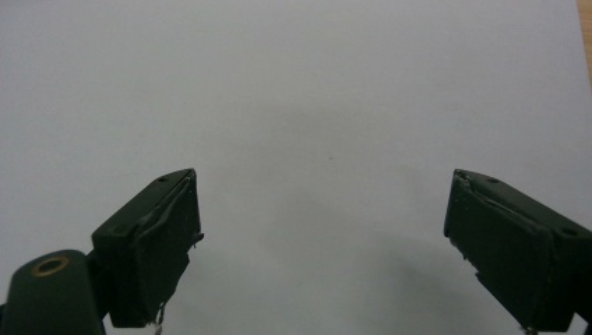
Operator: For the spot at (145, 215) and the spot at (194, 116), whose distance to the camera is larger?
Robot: spot at (194, 116)
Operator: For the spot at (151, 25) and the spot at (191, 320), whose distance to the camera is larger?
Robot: spot at (151, 25)
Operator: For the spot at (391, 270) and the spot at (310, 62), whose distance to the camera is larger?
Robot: spot at (310, 62)
